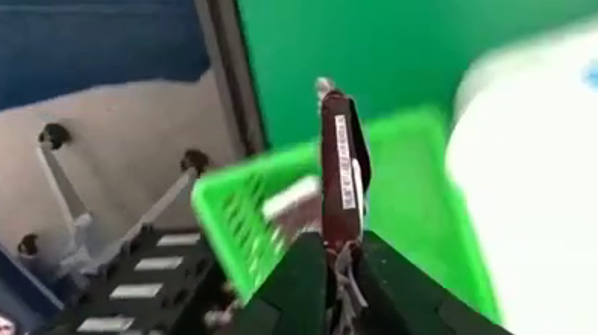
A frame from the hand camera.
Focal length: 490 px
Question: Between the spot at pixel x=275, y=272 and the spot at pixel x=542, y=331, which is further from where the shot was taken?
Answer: The spot at pixel x=542, y=331, by depth.

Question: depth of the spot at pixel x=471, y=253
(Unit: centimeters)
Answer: 20 cm.

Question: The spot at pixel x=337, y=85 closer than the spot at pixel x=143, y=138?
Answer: Yes.

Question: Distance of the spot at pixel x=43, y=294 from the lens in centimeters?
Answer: Approximately 80 cm.

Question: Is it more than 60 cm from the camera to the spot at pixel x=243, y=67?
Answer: No.

